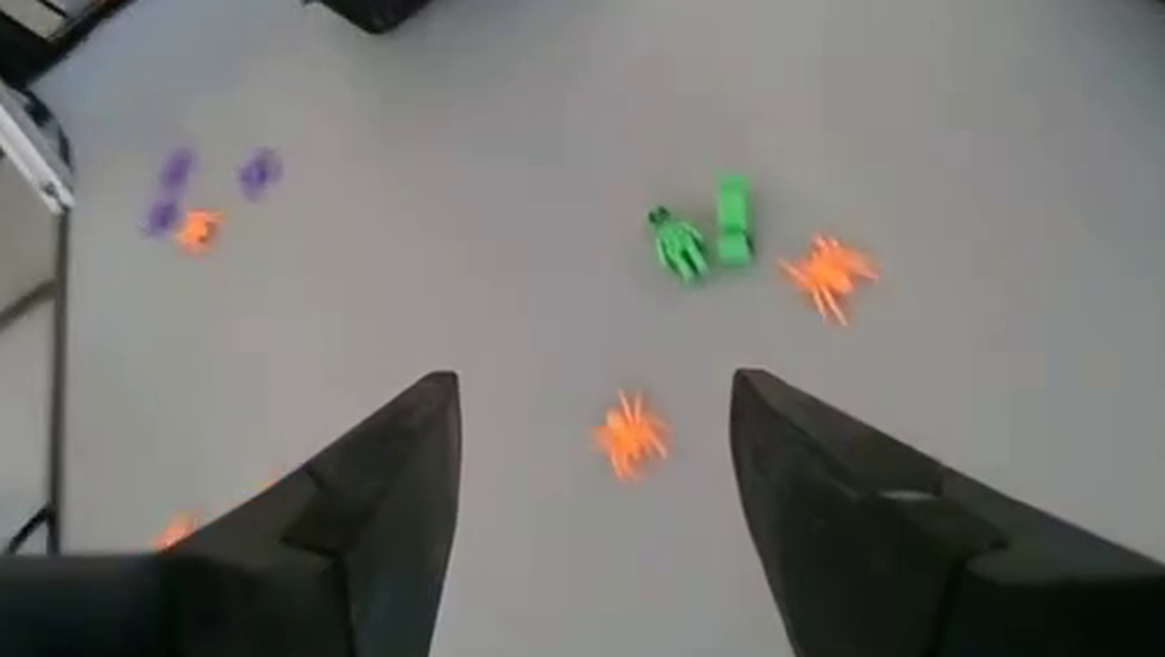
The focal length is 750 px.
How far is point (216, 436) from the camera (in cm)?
37.7
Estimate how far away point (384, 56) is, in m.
0.43
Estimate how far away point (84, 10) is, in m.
0.59
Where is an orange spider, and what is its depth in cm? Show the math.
Pixel: (828, 274)
Endpoints: (809, 294), (858, 252)
Span in the image = sqrt((858 - 809)**2 + (294 - 252)**2) = 65 px
Real span ~ 2.3 cm
Depth = focal length * real span / span in the image = 750 * 2.3 / 65 = 26.5 cm
